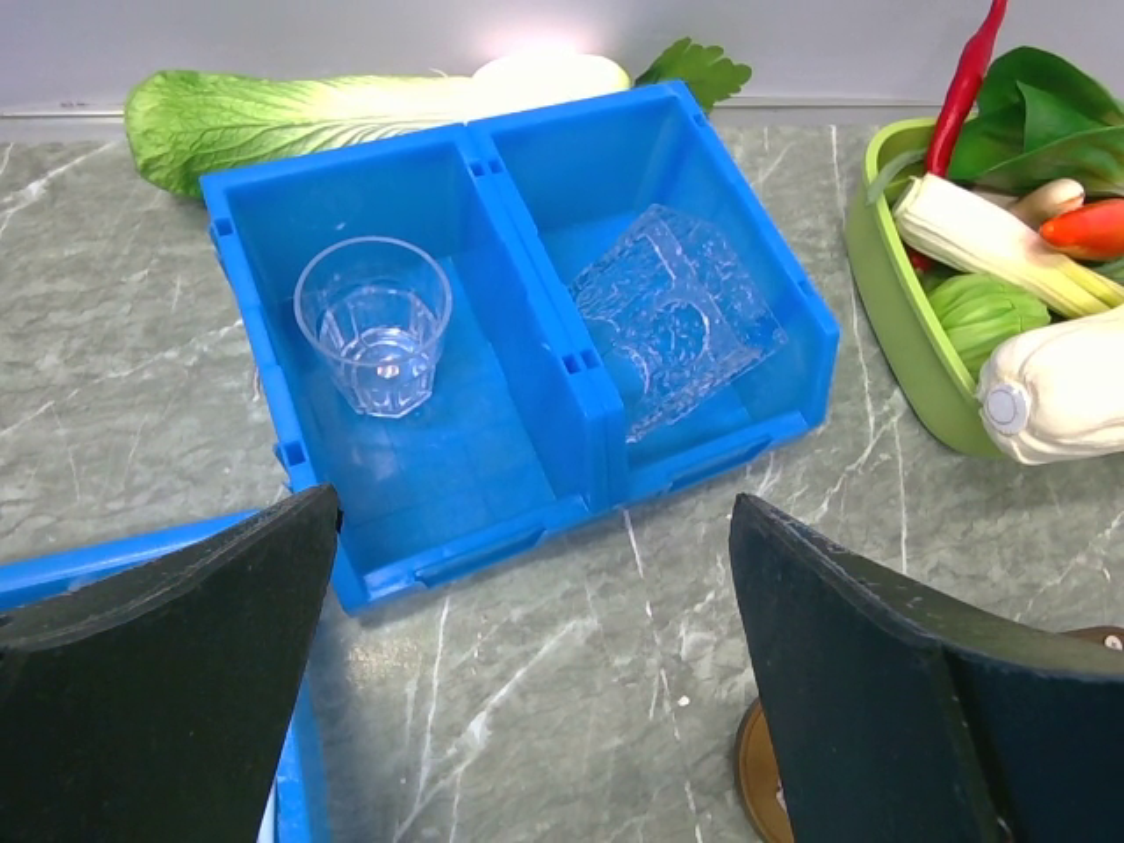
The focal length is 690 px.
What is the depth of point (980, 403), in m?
0.412
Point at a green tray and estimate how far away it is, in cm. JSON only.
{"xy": [938, 387], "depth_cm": 46.4}
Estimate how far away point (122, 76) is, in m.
0.504
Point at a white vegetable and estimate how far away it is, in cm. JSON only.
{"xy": [1051, 396], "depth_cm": 36.4}
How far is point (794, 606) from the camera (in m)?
0.109
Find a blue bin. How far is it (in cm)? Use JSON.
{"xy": [517, 455], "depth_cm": 44.8}
